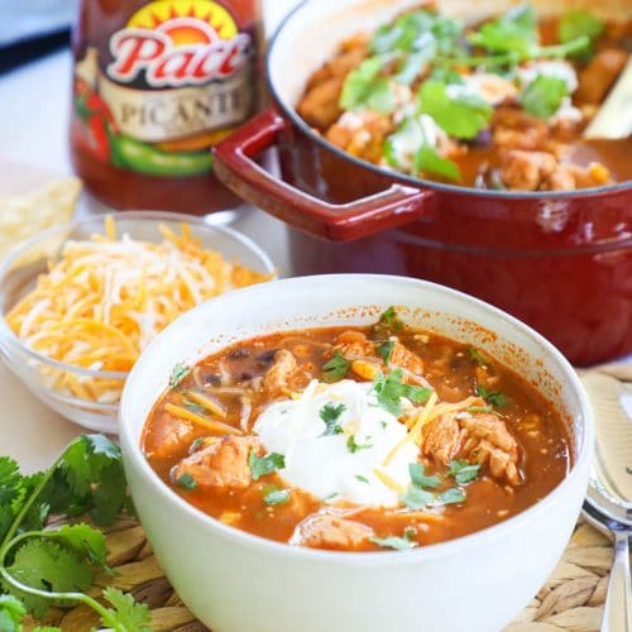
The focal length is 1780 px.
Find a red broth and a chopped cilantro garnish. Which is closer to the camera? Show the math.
Red broth: pixel (422, 363), depth: about 59.1 cm
Chopped cilantro garnish: pixel (454, 109), depth: about 71.7 cm
Comparison: 59.1 < 71.7
Closer: red broth
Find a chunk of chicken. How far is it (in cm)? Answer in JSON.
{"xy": [473, 444], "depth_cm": 54.8}
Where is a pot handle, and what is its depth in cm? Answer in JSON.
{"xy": [296, 199], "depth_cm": 62.5}
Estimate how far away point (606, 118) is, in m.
0.738
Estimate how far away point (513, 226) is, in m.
0.631
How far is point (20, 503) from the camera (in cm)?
57.3
